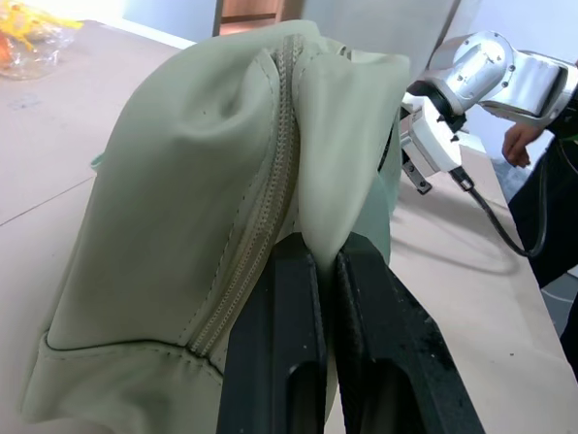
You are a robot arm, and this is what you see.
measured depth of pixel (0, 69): 41.5 cm
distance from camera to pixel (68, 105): 40.9 cm
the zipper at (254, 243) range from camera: 9.8 cm
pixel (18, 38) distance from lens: 43.0 cm
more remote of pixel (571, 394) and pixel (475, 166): Pixel (475, 166)
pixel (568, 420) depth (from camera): 23.0 cm
